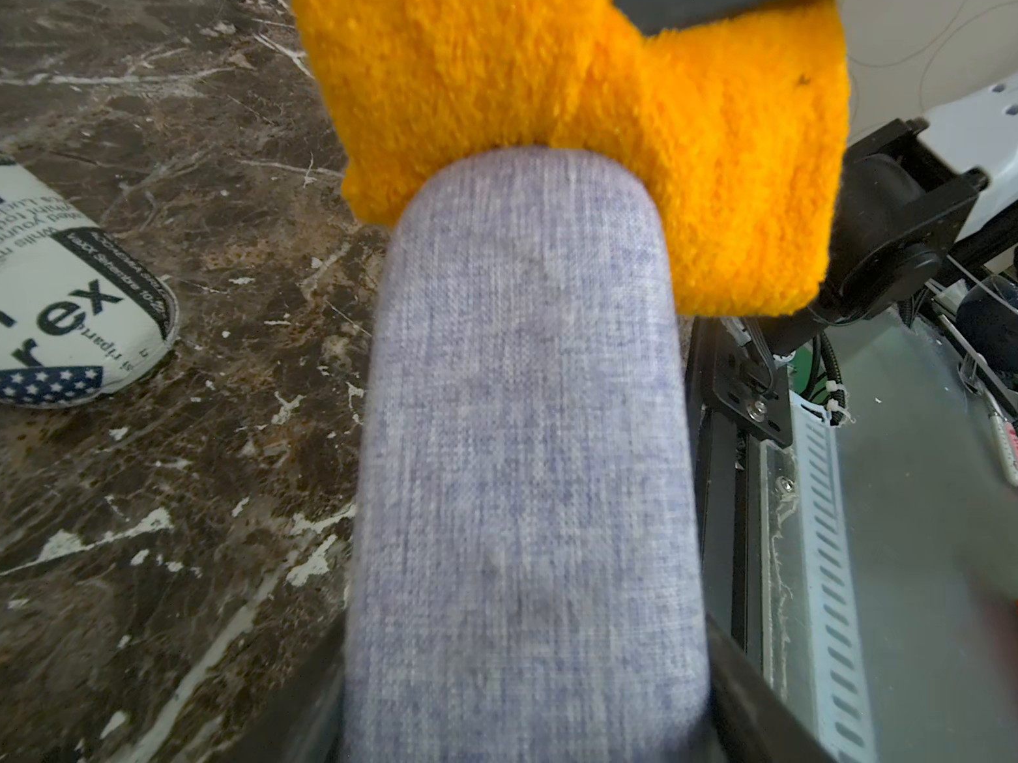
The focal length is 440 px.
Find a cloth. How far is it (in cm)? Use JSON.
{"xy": [579, 104], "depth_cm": 8.4}
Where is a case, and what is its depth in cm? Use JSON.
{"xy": [525, 455], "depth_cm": 7.3}
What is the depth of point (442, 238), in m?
0.087
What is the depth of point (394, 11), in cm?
7.6
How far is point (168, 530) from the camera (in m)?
0.148
